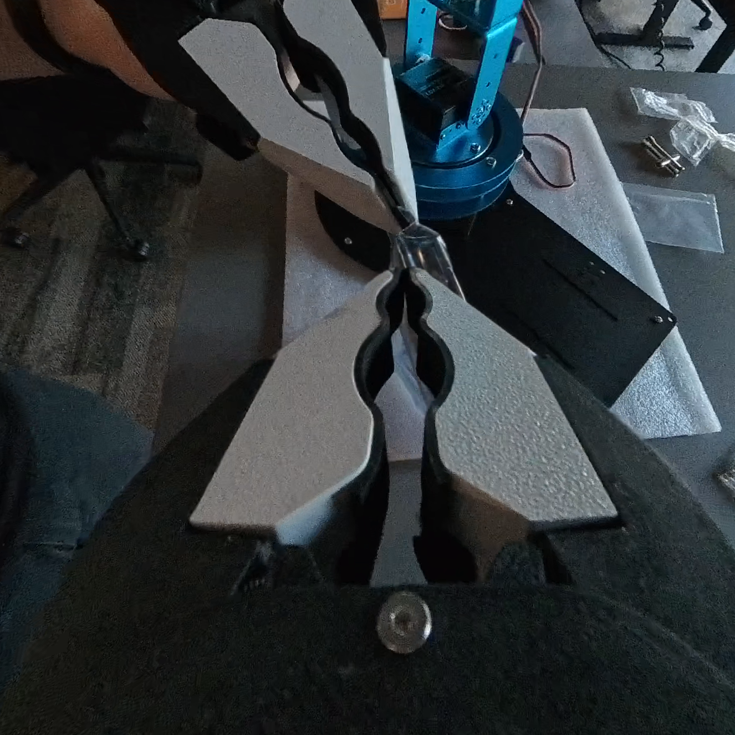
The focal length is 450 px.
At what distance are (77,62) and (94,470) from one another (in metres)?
0.45

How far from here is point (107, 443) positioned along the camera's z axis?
1.952 feet

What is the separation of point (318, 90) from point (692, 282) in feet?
1.03

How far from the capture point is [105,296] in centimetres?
149.4

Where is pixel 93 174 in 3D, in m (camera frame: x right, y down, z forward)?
(-0.867, -0.635, 1.460)

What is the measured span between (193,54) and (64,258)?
1.70 metres

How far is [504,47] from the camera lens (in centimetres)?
21.6

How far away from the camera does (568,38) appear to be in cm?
101.9

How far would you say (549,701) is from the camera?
0.05m

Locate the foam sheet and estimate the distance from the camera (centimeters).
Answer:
[599, 217], 33.4 centimeters

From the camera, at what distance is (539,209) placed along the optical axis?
33.6cm

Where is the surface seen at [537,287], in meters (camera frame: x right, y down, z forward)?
(0.124, -0.059, 0.305)

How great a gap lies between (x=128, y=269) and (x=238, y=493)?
1.68m

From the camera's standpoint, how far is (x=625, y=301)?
303mm

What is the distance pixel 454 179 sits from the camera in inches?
9.86
